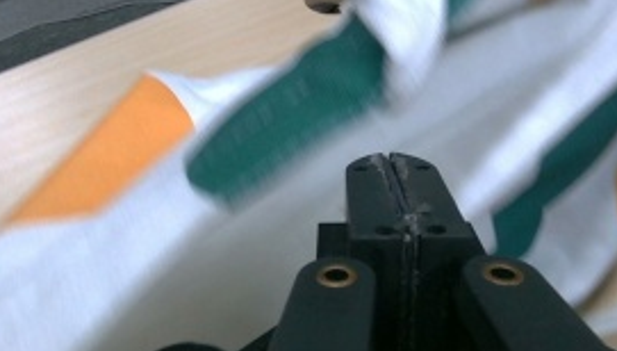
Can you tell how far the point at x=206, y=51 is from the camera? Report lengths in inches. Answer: The depth is 17.3 inches.
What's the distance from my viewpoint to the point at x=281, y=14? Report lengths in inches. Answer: Roughly 18.7 inches.
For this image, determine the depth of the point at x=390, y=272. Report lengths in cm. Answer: It's 8.0 centimeters away.
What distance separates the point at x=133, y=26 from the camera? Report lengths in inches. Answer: I'd estimate 18.0 inches.
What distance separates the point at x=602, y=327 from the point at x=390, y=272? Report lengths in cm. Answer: Close to 26.5 centimeters.
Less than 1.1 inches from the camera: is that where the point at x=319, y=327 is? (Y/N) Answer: N.
